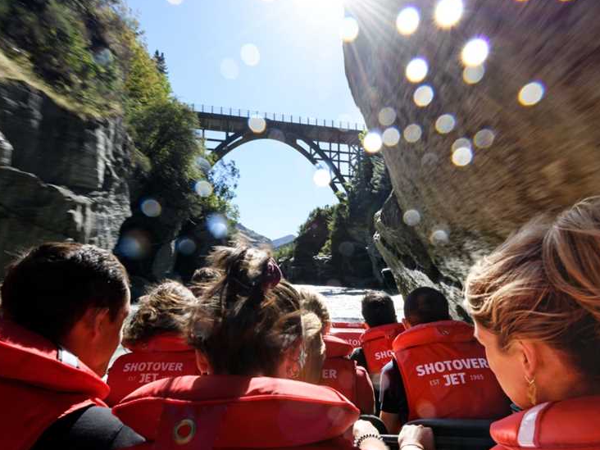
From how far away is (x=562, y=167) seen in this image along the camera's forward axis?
1.75 m

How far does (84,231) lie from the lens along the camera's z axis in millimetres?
8890

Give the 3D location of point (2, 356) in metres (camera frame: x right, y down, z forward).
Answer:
(-0.83, 0.37, 1.06)

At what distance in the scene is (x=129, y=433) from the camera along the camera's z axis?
1.05 m

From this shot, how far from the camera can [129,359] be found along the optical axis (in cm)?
234

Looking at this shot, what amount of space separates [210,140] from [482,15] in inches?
1358

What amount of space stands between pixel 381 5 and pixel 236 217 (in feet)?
105

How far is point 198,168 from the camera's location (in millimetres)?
22067

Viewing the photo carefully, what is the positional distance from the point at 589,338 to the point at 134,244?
20.2m

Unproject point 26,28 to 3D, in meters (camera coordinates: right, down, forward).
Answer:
(-5.91, -4.24, 8.32)

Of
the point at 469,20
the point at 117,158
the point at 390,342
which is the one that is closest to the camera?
the point at 469,20

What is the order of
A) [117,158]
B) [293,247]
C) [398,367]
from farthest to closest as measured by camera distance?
[293,247] > [117,158] > [398,367]

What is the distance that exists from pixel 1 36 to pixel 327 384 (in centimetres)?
907

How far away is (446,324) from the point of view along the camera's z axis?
232cm

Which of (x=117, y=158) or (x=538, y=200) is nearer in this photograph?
(x=538, y=200)

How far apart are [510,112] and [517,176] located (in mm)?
378

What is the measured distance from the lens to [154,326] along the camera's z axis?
2.44 m

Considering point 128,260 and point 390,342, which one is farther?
point 128,260

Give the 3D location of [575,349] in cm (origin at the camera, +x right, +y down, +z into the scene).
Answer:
(67, 30, 90)

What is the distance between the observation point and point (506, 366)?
1.06 m

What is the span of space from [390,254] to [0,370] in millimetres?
5666

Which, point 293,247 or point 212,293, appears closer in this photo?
point 212,293

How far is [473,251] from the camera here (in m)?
3.09
